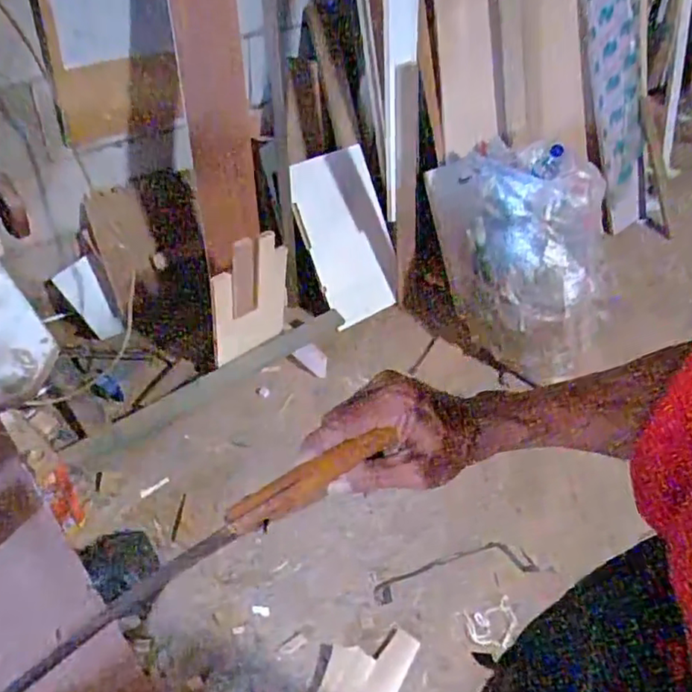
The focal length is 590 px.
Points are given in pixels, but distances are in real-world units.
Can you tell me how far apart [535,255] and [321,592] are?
3.239 ft

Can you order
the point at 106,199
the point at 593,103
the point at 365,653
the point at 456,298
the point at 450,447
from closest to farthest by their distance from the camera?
the point at 450,447, the point at 365,653, the point at 106,199, the point at 456,298, the point at 593,103

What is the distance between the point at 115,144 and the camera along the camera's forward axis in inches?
59.02

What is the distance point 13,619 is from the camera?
501 mm

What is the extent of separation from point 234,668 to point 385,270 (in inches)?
50.10

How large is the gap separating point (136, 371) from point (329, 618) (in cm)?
81.1

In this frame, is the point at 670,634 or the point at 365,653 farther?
the point at 365,653

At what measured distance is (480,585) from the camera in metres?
1.314

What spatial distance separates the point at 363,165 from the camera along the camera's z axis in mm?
1849

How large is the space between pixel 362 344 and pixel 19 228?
116.4 centimetres

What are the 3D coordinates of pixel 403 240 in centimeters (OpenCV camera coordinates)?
(19.7, -36.0, 200.7)

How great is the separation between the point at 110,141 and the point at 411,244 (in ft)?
3.251

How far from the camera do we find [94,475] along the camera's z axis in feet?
4.654

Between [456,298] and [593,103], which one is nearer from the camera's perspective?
[456,298]

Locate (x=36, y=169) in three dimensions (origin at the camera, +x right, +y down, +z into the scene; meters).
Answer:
(-0.785, -0.447, 1.493)

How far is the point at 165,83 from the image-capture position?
4.666 ft

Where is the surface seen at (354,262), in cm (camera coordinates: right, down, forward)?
(2.8, -27.1, 192.0)

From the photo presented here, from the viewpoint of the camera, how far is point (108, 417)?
4.947 feet

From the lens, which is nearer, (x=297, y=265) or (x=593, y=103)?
(x=297, y=265)

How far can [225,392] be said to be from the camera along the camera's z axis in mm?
1560

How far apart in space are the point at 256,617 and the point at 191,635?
0.425 ft

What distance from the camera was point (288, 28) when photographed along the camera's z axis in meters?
1.405

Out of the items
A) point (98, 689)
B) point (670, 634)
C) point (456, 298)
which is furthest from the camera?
point (456, 298)
